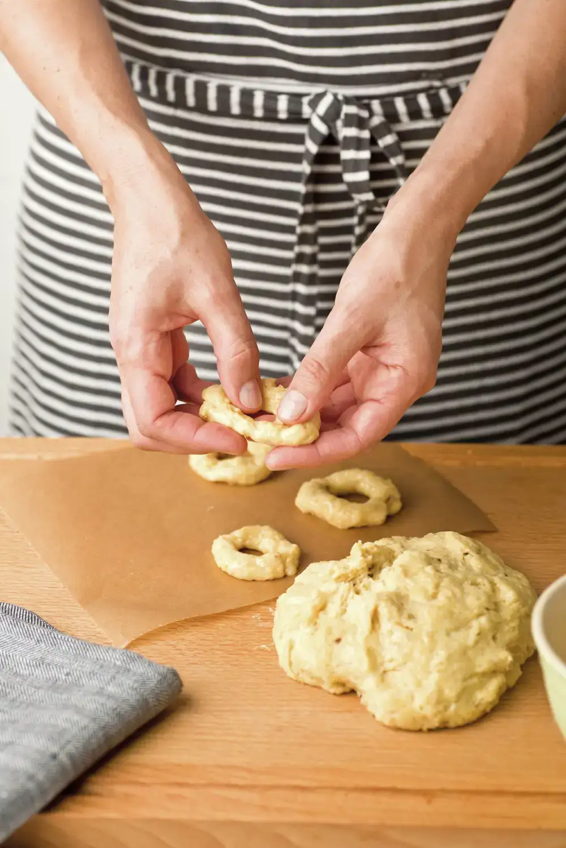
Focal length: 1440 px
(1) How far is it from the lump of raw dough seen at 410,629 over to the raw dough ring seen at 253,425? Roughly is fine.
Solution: About 7 inches
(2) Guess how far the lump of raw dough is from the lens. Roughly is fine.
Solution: About 32 inches
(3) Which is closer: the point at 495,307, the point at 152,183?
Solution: The point at 152,183
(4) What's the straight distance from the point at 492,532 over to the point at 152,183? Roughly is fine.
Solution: About 13 inches
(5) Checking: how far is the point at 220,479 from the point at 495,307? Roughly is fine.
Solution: About 10 inches
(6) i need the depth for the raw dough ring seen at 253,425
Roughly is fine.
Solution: About 35 inches
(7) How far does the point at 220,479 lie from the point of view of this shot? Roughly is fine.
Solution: About 39 inches
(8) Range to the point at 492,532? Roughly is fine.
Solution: About 38 inches
